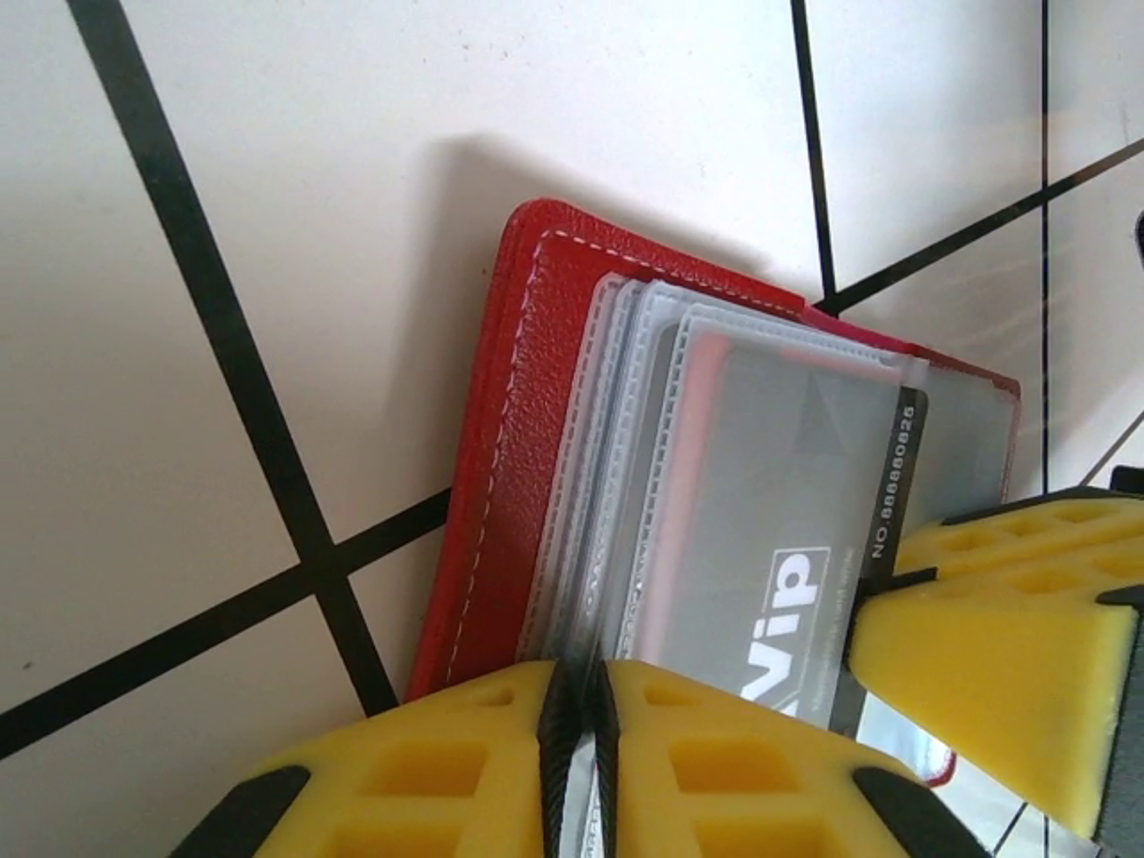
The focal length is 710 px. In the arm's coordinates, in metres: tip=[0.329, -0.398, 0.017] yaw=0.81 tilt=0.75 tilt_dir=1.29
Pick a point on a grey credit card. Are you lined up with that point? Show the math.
Grey credit card: at (773, 537)
Going straight down, the gripper lands at: (579, 690)
Offset right in the image ≈ 0.033 m
Offset up in the image ≈ 0.016 m
Image right, in the arm's axes = (cos(yaw), sin(yaw)) = (cos(0.81), sin(0.81)) = (0.689, 0.724)
Image up, in the arm's axes = (-sin(yaw), cos(yaw)) = (-0.724, 0.689)
Move = offset right * image right + offset up * image up = 0.033 * (0.689, 0.724) + 0.016 * (-0.724, 0.689) = (0.011, 0.035) m
Target = tip + move = (0.329, -0.398) + (0.011, 0.035) = (0.340, -0.363) m
Distance to move = sqrt(0.011^2 + 0.035^2) = 0.037 m
Lined up (within 0.02 m)? 0.037 >= 0.02, so no
